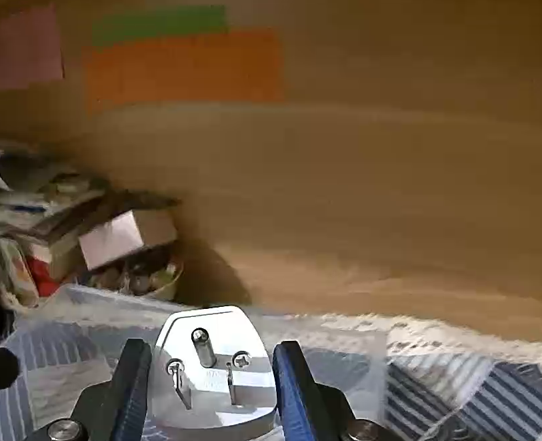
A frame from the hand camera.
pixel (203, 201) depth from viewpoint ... 15.9 in
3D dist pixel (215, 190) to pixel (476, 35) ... 11.0 in
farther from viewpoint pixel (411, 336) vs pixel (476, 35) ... Pixel (411, 336)
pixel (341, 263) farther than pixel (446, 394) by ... 3.7 in
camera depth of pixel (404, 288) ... 15.0 in
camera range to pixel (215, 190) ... 15.6 in
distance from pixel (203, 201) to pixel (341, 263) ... 5.8 in
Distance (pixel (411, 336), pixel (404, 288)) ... 2.3 in
